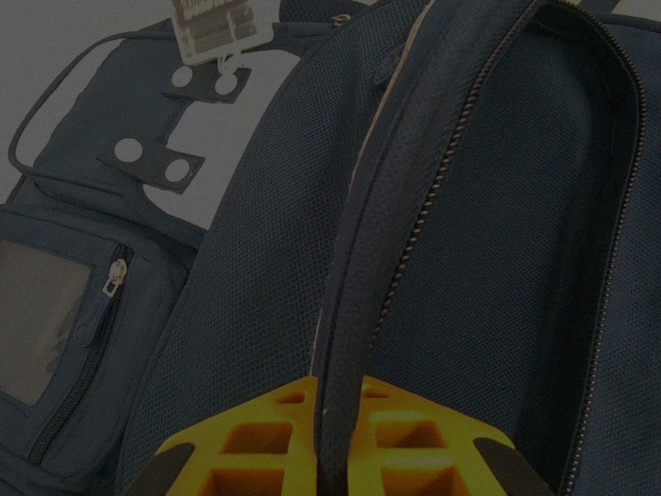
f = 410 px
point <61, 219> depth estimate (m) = 0.23
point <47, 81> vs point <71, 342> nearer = point <71, 342>
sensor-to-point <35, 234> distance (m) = 0.24
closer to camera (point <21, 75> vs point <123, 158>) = point <123, 158>
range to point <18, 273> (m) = 0.23
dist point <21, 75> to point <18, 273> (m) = 0.34
